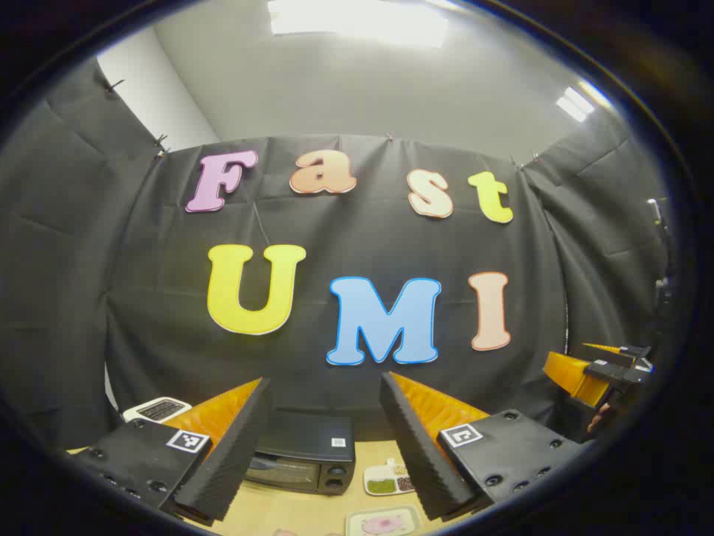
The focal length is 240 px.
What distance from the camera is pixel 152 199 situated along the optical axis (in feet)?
2.40

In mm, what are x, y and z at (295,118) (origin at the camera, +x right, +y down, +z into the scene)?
(-542, -1729, 1910)

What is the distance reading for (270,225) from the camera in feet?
2.54

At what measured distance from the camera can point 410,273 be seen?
2.554 ft

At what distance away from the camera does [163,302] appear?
635mm

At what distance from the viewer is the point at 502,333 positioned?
0.74 m

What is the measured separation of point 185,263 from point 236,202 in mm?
330

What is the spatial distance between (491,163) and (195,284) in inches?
57.37

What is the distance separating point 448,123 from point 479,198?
1553mm

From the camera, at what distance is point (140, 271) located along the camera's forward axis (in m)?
0.64

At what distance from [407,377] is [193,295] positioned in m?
0.78

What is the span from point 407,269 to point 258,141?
0.91m

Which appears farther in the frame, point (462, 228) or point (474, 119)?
point (474, 119)

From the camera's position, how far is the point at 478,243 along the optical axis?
2.751ft

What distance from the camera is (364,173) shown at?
86.3 centimetres

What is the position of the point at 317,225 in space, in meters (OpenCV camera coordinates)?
(-0.132, -0.162, 0.785)

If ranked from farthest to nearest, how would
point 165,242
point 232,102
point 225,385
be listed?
1. point 232,102
2. point 165,242
3. point 225,385

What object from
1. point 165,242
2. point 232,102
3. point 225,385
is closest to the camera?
point 225,385

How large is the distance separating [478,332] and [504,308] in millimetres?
157

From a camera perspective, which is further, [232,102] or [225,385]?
[232,102]

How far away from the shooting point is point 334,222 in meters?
0.79

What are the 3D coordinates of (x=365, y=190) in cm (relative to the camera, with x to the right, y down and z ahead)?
(3.9, -32.6, 84.1)
